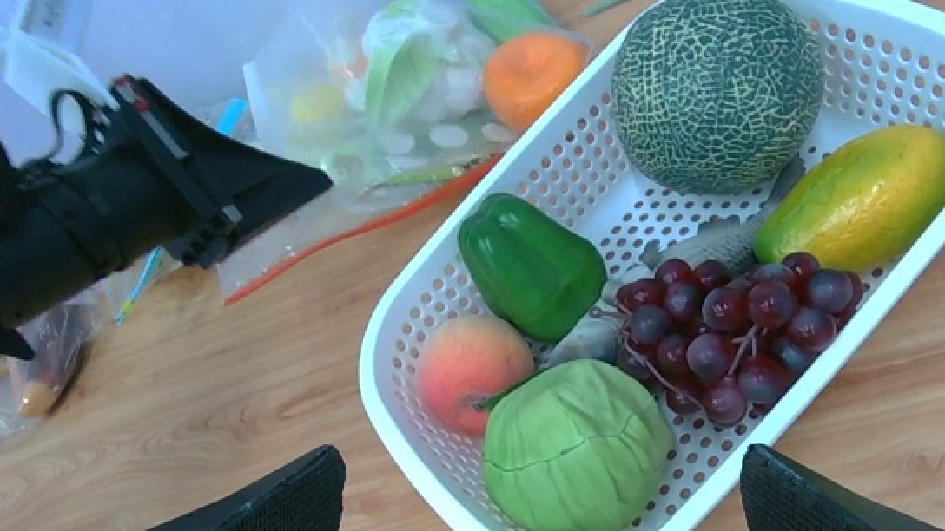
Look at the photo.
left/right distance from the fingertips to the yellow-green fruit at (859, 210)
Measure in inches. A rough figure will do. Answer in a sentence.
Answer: With respect to the gripper tips, the lateral displacement of the yellow-green fruit at (859, 210) is 6 inches right.
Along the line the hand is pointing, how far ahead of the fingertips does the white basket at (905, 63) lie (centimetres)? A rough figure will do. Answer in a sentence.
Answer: Depth-wise, along the approach, the white basket at (905, 63) lies in front of the fingers by 27 centimetres.
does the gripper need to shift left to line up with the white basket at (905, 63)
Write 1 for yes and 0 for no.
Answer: 0
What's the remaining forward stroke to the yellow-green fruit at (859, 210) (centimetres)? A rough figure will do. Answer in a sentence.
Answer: The fingertips would draw level with the yellow-green fruit at (859, 210) after a forward move of 20 centimetres.
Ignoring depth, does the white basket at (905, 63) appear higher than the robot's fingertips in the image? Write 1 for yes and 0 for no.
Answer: 1.
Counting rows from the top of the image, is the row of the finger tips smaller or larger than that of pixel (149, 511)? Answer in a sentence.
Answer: The row number is smaller for the finger tips.
